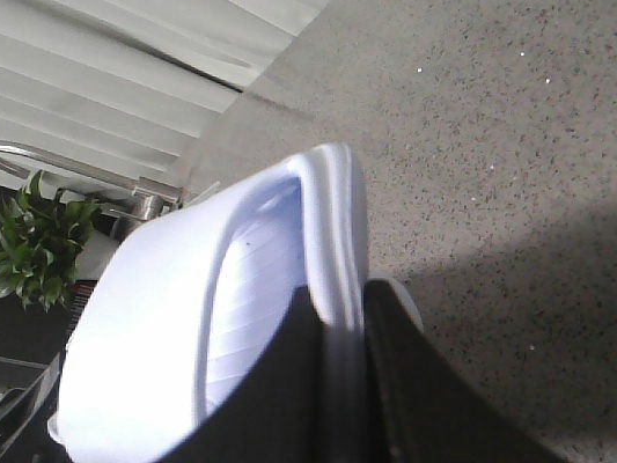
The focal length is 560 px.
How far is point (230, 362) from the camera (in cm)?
16.5
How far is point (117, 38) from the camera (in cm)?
101.9
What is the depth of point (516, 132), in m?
0.362
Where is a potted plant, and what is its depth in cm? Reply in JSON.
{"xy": [42, 234], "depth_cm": 167.6}
